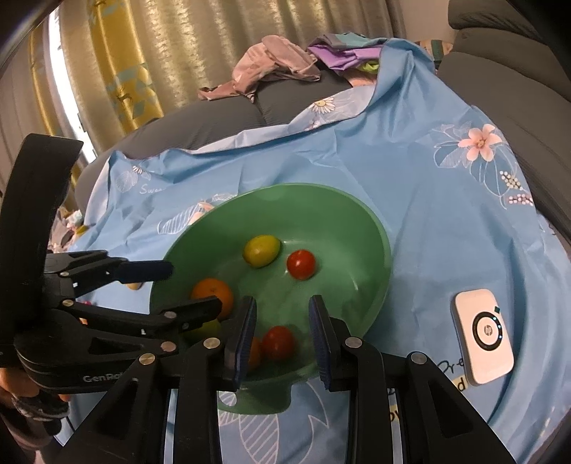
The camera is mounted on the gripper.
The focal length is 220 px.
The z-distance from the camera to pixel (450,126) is 35.7 centimeters.
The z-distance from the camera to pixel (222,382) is 6.4 centimeters.
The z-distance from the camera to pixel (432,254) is 21.9 centimeters.
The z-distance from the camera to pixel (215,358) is 7.0 centimeters.
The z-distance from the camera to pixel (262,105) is 52.3 centimeters.
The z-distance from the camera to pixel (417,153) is 39.3 centimeters.
